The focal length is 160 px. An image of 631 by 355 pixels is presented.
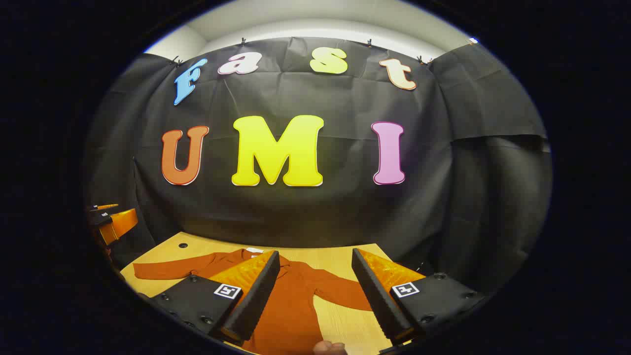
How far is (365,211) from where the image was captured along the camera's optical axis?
2.164 feet

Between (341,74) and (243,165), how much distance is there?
682 millimetres

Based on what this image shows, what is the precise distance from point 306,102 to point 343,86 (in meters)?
0.217

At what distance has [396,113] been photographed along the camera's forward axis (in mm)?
635

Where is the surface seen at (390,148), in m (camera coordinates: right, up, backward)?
(0.328, 0.169, -0.640)

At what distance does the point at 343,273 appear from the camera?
1.603ft

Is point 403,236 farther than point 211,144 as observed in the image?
Yes

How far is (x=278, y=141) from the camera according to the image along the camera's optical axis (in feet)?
1.936

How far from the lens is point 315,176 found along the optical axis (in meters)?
0.612

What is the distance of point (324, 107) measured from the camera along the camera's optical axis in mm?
611

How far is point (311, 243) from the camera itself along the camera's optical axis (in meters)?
0.682

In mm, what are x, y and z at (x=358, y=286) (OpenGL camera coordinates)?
(139, -393, -401)

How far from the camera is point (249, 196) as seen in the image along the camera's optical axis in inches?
23.17

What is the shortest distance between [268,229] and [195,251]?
1.361ft

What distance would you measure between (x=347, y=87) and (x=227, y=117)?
57.4cm

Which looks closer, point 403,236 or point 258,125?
point 258,125

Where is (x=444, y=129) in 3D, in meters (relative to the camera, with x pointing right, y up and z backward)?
(0.737, 0.341, -0.644)

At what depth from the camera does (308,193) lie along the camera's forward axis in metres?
0.614

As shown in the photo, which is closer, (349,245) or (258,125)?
(258,125)

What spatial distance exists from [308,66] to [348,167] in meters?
0.614

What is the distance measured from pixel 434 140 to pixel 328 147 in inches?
23.38
